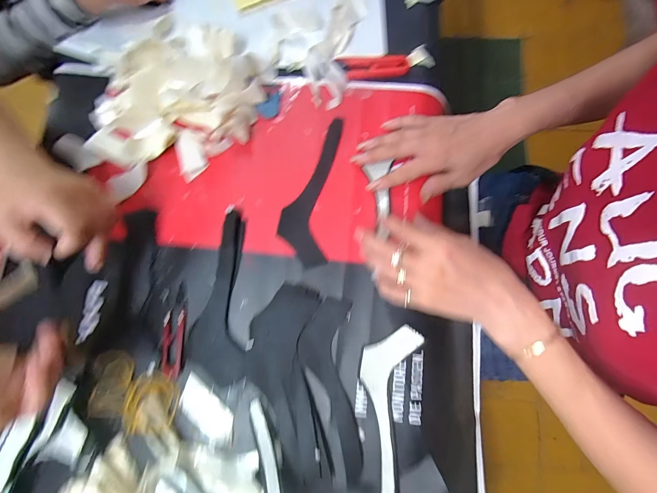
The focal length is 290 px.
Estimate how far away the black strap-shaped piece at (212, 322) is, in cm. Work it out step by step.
Edge pixels: (226, 215), (226, 387)
True size ≈ 19.5 cm
Apparent size = 387 − 215 = 172 px
Distance = focal length × true size ÷ apparent size = 290 × 19.5 ÷ 172 = 32.9 cm
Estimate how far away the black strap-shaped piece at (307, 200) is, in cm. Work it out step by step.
Edge pixels: (334, 118), (316, 265)
True size ≈ 17.9 cm
Apparent size = √((334 − 316)² + (265 − 118)²) = 148 px
Distance = focal length × true size ÷ apparent size = 290 × 17.9 ÷ 148 = 35.1 cm
